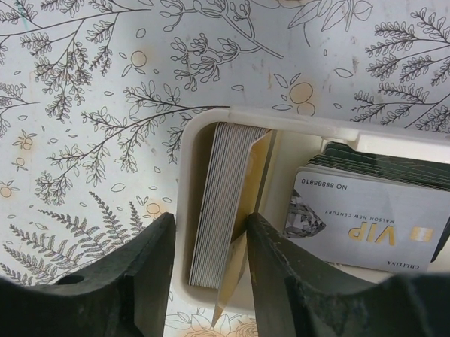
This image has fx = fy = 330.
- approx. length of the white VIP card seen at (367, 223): 8.6cm
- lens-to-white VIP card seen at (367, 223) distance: 17.8cm
